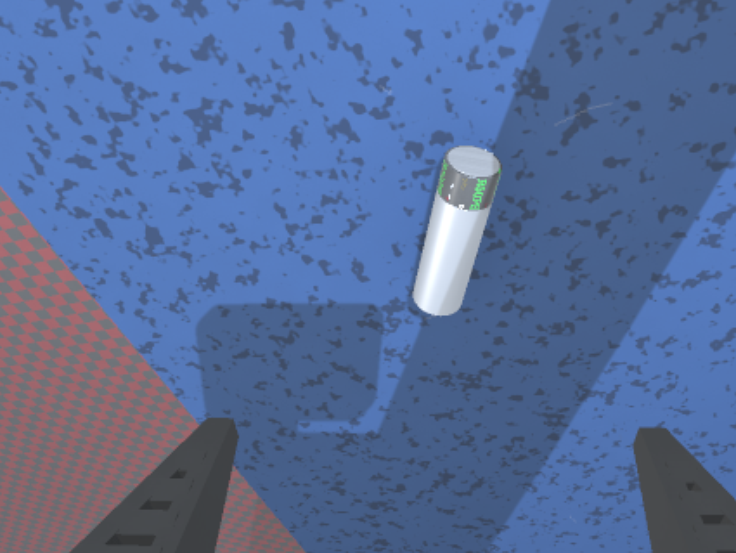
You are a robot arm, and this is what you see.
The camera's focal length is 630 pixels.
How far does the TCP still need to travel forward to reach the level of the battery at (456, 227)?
0.120 metres along the approach axis.
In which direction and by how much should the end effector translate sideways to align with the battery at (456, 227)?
Should be 0.007 metres to the right.
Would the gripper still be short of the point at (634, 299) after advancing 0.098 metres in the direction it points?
Yes
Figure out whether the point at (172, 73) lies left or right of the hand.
left
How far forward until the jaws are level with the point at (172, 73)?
Around 0.141 metres to go.
